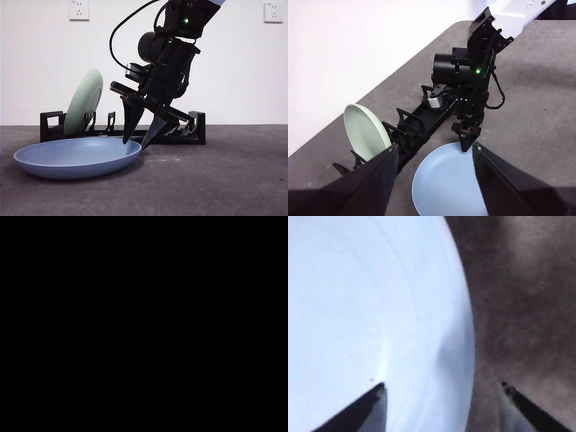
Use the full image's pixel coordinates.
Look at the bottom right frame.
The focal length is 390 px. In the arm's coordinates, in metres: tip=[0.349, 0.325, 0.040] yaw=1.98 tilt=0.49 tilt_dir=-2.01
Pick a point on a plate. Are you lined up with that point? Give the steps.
Plate: at (293, 283)
Going straight down, the gripper lands at: (450, 390)
Offset right in the picture ≈ -0.078 m
Offset up in the picture ≈ 0.039 m
Picture right, in the arm's axes = (cos(yaw), sin(yaw)) = (cos(1.98), sin(1.98)) = (-0.398, 0.917)
Picture up, in the arm's axes = (-sin(yaw), cos(yaw)) = (-0.917, -0.398)
Move = offset right × picture right + offset up × picture up = -0.078 × (-0.398, 0.917) + 0.039 × (-0.917, -0.398) = (-0.005, -0.087) m
Goal = tip + move = (0.349, 0.325) + (-0.005, -0.087) = (0.344, 0.238) m
Distance to move = √((-0.005)² + (-0.087)²) = 0.087 m
Lined up (within 0.02 m)? 0.087 ≥ 0.02, so no
